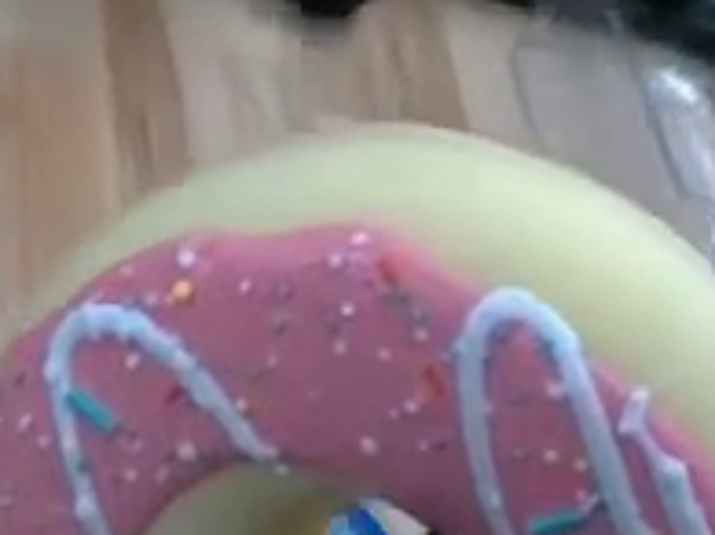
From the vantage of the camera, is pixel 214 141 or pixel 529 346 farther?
pixel 214 141

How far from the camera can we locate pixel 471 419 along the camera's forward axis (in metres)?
0.090

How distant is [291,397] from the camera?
0.095 m

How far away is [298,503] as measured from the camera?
0.105m

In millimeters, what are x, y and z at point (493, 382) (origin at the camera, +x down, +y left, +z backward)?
(9, -10, -89)

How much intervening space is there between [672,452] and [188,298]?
4.0cm

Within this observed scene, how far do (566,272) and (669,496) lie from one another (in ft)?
0.062

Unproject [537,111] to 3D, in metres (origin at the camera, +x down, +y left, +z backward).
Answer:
(-0.078, -0.092, -0.600)

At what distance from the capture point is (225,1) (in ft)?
1.810

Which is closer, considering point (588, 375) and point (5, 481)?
point (588, 375)

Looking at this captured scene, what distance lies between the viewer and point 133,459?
0.102 metres

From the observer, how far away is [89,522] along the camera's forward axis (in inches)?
4.13

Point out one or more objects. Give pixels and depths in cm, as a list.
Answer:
- donut [390, 360]: 9.2 cm

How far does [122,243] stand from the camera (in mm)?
103

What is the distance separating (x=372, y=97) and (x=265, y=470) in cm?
46.4

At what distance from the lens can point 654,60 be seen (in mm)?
678

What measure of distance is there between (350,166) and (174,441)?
27 millimetres
